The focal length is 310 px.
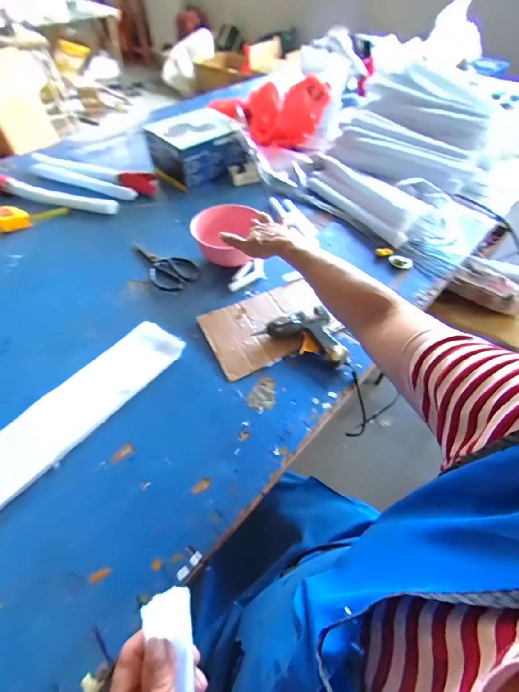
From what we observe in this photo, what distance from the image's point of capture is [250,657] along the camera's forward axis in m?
0.31

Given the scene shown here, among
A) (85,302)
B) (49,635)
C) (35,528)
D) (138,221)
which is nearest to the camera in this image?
(49,635)

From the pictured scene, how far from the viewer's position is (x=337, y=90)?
100.4 centimetres

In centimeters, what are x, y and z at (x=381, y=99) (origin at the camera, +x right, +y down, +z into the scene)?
(35.4, -71.5, 91.2)

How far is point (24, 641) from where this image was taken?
12.75 inches

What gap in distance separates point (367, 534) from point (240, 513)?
17.3 cm

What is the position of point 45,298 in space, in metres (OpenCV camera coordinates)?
(-0.416, -0.091, 0.611)

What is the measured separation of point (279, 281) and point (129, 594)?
0.53 meters

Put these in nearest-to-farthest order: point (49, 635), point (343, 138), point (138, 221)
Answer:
point (49, 635) < point (138, 221) < point (343, 138)

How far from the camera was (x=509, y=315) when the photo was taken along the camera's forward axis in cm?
81.4

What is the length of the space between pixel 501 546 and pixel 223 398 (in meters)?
0.36

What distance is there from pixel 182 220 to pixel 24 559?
677 mm

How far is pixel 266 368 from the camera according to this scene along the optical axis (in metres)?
0.51

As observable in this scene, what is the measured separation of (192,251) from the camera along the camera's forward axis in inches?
26.67

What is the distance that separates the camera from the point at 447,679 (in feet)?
0.53

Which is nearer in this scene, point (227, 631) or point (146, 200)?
point (227, 631)

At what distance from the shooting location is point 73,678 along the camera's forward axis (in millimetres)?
303

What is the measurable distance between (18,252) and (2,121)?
6.348 feet

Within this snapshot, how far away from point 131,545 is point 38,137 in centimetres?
259.1

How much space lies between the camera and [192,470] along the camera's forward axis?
42.5cm

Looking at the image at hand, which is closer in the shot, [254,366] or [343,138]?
[254,366]

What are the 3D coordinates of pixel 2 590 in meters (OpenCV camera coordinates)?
(-0.284, 0.269, 0.347)

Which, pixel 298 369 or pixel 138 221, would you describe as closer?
pixel 298 369
